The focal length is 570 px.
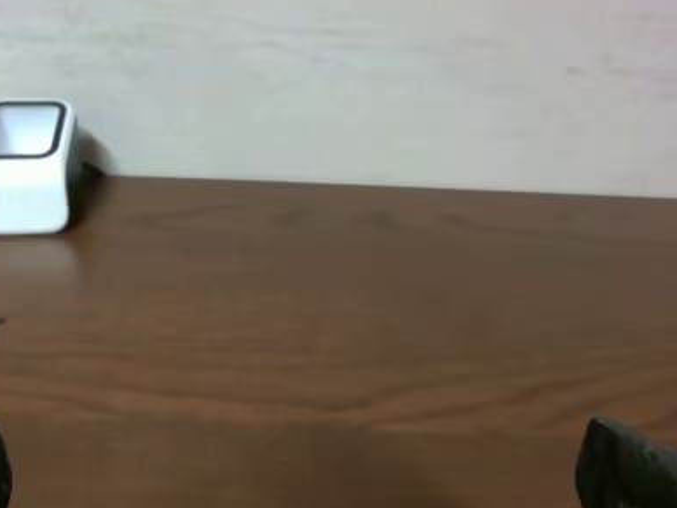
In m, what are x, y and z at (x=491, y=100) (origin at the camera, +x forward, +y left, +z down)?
(0.584, -0.150, -0.153)

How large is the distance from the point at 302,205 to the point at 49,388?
12.18 inches

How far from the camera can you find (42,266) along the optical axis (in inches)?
16.97

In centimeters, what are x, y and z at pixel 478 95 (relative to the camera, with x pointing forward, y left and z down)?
(58.1, -13.7, -15.7)

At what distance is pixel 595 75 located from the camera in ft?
1.903

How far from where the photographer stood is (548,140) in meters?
0.610

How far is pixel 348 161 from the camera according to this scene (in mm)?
605

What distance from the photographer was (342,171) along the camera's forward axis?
24.03 inches

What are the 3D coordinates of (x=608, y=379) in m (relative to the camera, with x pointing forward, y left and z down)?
(0.378, -0.171, 0.081)

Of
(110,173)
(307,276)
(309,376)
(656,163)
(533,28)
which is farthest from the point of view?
(656,163)

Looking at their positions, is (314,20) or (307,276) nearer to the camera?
(307,276)

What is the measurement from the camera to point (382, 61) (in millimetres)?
556

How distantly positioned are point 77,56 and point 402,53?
0.314 meters

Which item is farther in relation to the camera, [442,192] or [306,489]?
[442,192]

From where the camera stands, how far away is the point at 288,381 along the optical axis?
1.139 ft

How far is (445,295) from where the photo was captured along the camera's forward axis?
1.464 feet

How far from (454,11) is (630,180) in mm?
271

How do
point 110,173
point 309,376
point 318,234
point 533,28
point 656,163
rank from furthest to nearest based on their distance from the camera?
point 656,163 > point 110,173 > point 533,28 > point 318,234 > point 309,376

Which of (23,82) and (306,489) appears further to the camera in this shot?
(23,82)

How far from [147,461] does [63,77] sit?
0.418 m

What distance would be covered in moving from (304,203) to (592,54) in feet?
1.015

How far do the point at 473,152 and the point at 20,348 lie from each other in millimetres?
465

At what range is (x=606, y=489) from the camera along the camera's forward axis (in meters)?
0.090
